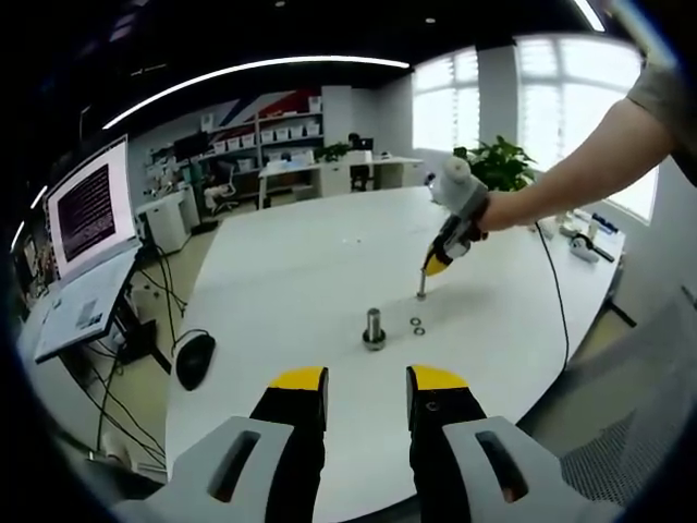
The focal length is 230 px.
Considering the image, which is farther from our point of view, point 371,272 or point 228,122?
point 228,122

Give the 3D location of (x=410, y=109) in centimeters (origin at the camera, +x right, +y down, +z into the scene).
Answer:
(92.4, -312.3, 378.8)

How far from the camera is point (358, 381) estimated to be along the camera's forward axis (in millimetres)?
291

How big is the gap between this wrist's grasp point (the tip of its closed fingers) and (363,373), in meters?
0.206

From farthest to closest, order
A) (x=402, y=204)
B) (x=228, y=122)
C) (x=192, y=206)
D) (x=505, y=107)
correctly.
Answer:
1. (x=228, y=122)
2. (x=192, y=206)
3. (x=505, y=107)
4. (x=402, y=204)

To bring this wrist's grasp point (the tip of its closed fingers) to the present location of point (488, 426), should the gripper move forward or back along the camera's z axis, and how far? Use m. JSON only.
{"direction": "back", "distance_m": 0.071}

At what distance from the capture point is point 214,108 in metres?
3.591

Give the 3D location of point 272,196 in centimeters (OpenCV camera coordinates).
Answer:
(-183.0, -138.4, 423.8)

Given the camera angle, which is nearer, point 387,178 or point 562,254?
point 562,254

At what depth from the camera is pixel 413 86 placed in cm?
343.7

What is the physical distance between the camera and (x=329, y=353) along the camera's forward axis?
334 millimetres

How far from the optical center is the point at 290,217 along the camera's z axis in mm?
918

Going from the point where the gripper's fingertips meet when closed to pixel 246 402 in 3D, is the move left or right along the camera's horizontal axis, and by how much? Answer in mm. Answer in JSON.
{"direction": "left", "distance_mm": 161}

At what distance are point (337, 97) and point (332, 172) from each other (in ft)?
10.535

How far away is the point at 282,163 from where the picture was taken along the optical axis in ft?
9.747

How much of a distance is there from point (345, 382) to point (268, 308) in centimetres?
22.8

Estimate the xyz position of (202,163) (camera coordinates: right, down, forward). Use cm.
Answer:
(-371.0, -232.6, 393.9)

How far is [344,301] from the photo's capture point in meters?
0.445

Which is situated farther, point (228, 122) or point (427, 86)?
point (228, 122)

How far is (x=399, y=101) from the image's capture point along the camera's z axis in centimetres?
404.3

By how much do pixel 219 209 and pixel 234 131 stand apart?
6.427 ft

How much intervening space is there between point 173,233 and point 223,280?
2.993m

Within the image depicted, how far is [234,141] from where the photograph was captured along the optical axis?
4.041 m

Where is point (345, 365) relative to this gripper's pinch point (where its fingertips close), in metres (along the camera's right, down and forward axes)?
(-0.024, 0.096, 0.190)

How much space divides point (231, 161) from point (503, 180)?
17.543ft

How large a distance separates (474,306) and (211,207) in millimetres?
4829

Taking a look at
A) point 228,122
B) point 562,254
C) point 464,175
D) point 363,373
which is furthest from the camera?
point 228,122
